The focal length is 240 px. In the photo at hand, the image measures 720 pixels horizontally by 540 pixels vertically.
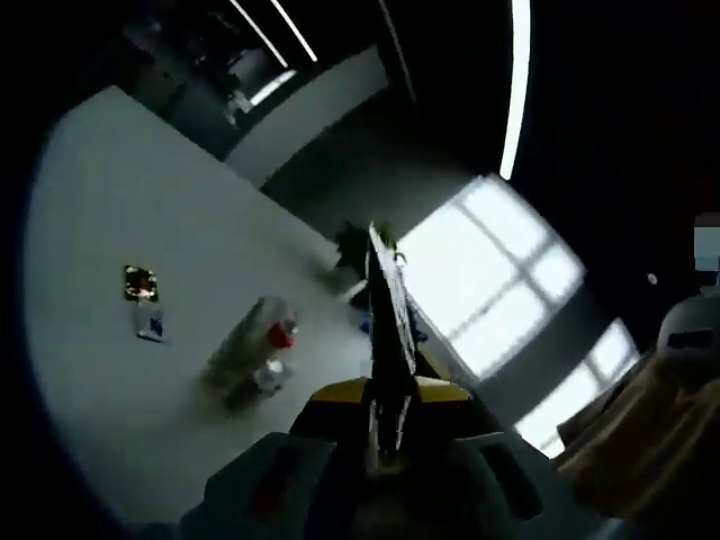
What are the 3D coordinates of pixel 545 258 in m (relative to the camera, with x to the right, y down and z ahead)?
(1.683, -0.199, 2.056)

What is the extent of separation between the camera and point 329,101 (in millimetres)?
2143

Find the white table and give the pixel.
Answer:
(101, 203)

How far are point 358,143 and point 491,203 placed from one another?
6.228ft

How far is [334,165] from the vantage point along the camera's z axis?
288.6 cm

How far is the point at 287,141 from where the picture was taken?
230.0 cm

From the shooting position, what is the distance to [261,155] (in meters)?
2.246

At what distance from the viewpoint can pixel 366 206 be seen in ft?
8.810

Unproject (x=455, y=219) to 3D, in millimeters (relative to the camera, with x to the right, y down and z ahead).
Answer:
(772, -611, 2414)

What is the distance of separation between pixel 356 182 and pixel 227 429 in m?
2.903

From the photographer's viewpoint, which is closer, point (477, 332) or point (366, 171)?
point (477, 332)

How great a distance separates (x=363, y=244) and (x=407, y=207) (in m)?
1.653

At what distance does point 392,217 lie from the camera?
2.587 meters

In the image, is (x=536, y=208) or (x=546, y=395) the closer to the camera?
(x=546, y=395)

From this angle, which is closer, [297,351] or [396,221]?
[297,351]

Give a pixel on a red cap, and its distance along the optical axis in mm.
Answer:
(281,334), 284 mm

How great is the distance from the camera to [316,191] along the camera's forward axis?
2.883 m

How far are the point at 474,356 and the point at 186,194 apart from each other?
7.858 feet

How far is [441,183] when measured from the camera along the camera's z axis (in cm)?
251.9
